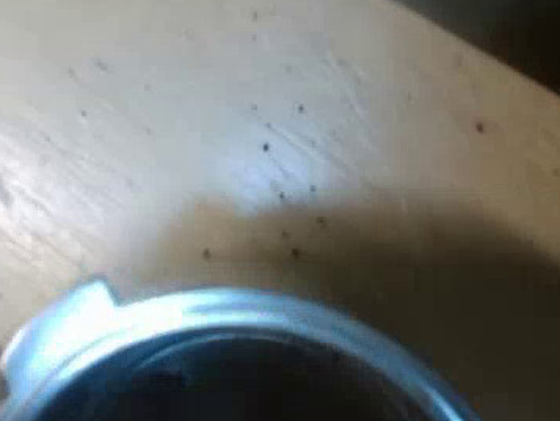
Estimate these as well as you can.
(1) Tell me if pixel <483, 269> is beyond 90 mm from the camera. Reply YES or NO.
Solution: YES
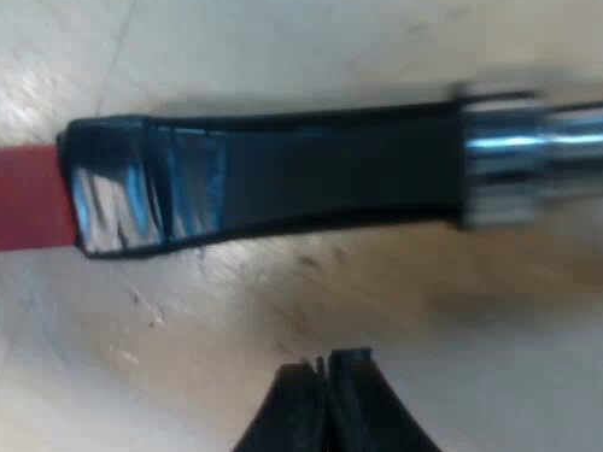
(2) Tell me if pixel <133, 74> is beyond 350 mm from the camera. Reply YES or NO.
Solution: NO
